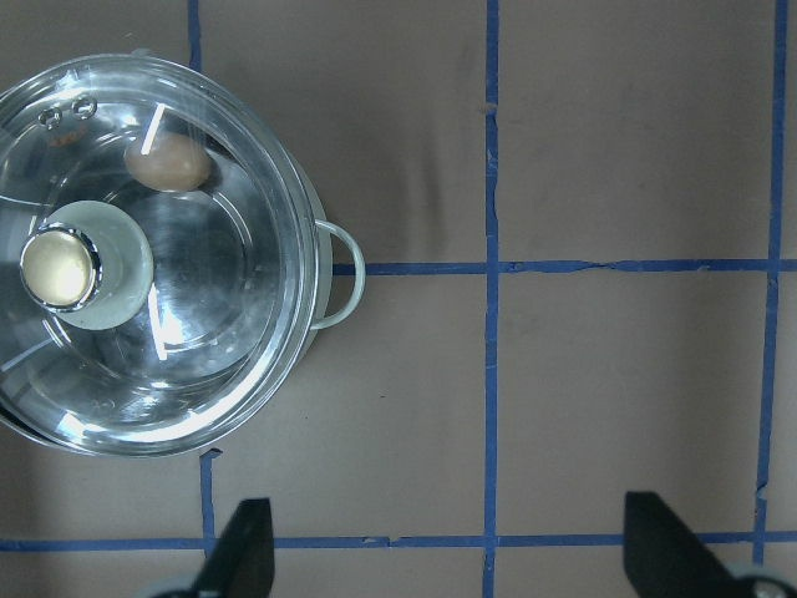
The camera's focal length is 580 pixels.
what is distance of the small brown oval egg at <176, 165> to the camera
=> ~40.2 cm
I'm curious how wide the small brown oval egg at <176, 165> is.
=> ~5.8 cm
